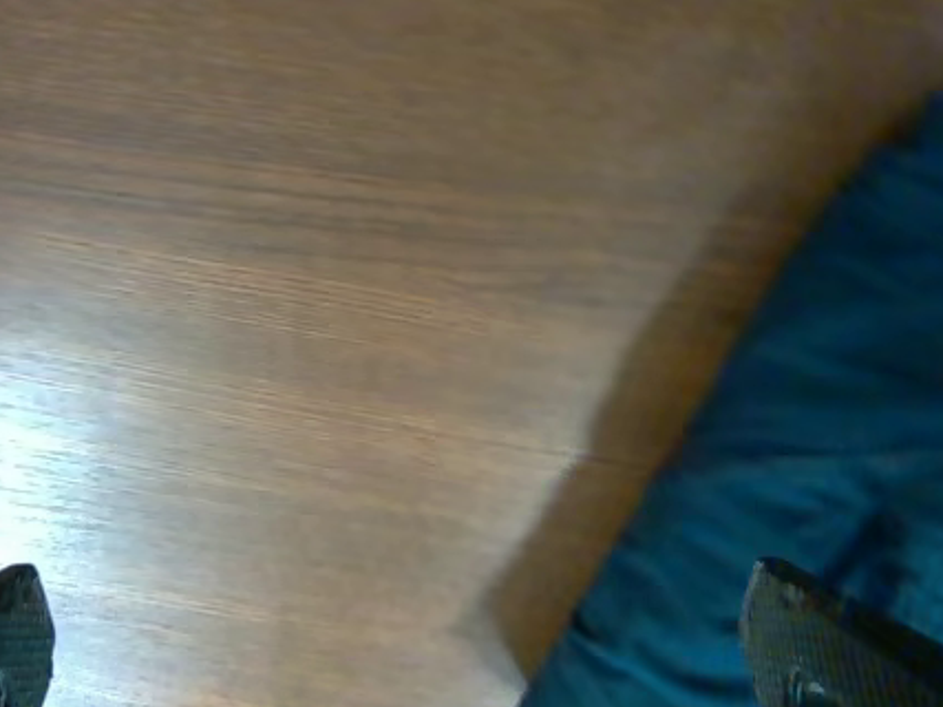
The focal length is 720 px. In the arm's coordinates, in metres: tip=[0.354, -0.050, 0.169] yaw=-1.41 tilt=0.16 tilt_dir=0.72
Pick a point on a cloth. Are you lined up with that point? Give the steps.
Cloth: pixel (888, 460)
Going straight down, the gripper lands at: (440, 284)
Error right in the picture ~ 0.152 m
Error up in the picture ~ -0.048 m
Picture right, in the arm's axes = (cos(yaw), sin(yaw)) = (cos(-1.41), sin(-1.41)) = (0.160, -0.987)
Picture up, in the arm's axes = (-sin(yaw), cos(yaw)) = (0.987, 0.160)
Move = error right * picture right + error up * picture up = 0.152 * (0.160, -0.987) + (-0.048) * (0.987, 0.160) = (-0.023, -0.158) m
Goal = tip + move = (0.354, -0.050) + (-0.023, -0.158) = (0.331, -0.208) m
Length of the move = sqrt((-0.023)**2 + (-0.158)**2) = 0.160 m
Lined up (within 0.02 m)? 0.160 >= 0.02, so no
